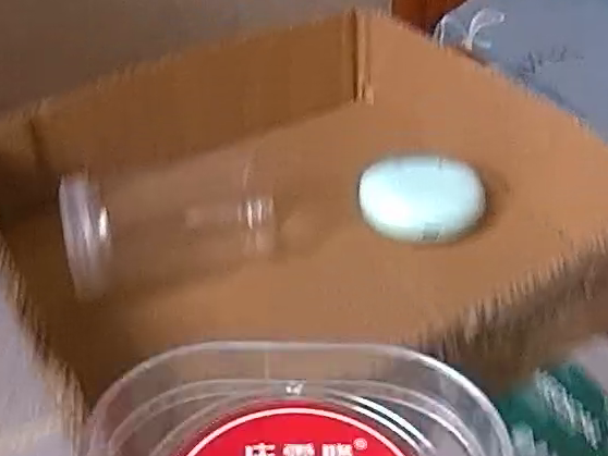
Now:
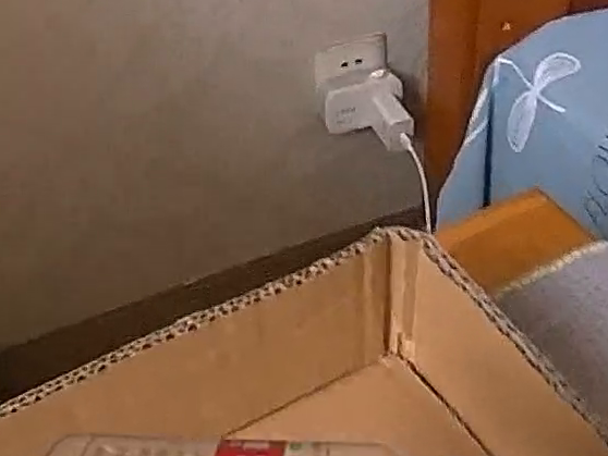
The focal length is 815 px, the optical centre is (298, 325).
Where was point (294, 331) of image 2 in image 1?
[302, 59]
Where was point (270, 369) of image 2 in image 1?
[287, 84]
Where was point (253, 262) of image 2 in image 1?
hidden
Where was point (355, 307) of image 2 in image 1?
[337, 54]
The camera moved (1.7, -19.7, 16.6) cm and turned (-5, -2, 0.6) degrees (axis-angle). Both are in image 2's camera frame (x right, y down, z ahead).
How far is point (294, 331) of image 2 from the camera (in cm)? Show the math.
In image 1: (302, 59)
Lens distortion: too large to triangulate
Depth by eye: about 27.6 cm
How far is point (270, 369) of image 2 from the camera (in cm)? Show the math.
In image 1: (287, 84)
Lens distortion: too large to triangulate
Depth by eye: about 28.3 cm
